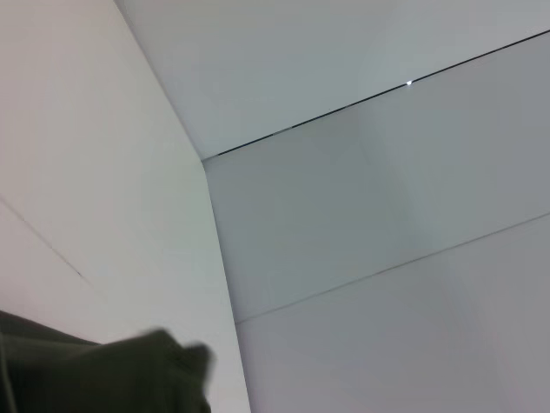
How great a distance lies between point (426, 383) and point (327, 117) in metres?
0.57

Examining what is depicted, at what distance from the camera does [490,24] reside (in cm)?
104.3

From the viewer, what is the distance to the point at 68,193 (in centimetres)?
42.6

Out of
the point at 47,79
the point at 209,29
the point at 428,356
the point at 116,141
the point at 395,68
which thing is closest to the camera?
the point at 47,79

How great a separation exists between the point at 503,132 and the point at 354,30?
33.0 cm

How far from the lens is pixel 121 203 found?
0.54 meters

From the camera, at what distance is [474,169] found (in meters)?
0.95

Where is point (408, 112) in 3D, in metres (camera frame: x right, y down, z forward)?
(0.265, -0.187, 1.061)

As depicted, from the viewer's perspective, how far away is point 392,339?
0.81 m

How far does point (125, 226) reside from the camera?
1.735 feet

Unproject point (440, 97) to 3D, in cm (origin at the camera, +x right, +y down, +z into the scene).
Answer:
(32.9, -21.6, 106.3)

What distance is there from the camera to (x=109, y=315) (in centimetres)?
41.9

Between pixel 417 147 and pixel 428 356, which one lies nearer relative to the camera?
pixel 428 356

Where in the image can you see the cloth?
(102, 376)

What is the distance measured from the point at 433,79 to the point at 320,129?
0.25m

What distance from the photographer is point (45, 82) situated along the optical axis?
18.20 inches

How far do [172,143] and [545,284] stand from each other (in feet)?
2.04

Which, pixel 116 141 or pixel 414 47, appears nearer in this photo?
pixel 116 141
